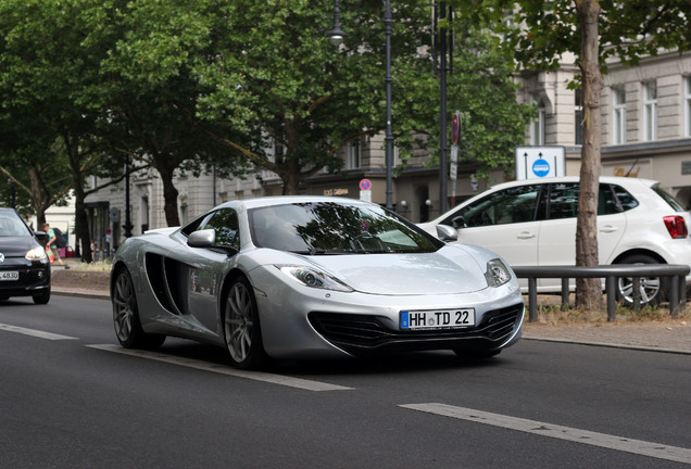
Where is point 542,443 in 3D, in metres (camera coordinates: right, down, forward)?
(0.92, 0.97, 5.95)

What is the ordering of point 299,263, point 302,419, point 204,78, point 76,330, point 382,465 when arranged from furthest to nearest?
1. point 204,78
2. point 76,330
3. point 299,263
4. point 302,419
5. point 382,465

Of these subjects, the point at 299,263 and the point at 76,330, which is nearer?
the point at 299,263

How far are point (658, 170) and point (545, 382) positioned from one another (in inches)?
1279

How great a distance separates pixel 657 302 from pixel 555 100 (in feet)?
97.8

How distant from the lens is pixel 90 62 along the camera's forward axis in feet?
140

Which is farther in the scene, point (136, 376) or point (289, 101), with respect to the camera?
point (289, 101)

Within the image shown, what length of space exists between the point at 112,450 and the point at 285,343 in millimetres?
2955

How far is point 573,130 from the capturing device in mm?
44344

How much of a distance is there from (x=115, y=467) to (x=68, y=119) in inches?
1637

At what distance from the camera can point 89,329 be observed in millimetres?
14586

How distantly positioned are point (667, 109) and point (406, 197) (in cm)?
1716

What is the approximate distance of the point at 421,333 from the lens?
8.70m

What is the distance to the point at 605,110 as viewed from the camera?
4184 centimetres

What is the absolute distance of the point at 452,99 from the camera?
39.6m

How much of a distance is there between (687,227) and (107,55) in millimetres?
29921

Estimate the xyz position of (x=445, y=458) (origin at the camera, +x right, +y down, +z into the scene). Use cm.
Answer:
(44, 98, 559)

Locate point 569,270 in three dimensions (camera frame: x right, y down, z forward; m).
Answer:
(2.47, 0.40, 14.07)

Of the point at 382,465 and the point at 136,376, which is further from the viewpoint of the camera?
the point at 136,376

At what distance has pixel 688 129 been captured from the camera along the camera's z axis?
38.8 meters

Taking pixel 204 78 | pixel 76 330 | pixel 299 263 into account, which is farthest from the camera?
pixel 204 78

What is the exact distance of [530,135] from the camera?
4541 cm

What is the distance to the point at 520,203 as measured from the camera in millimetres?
16594
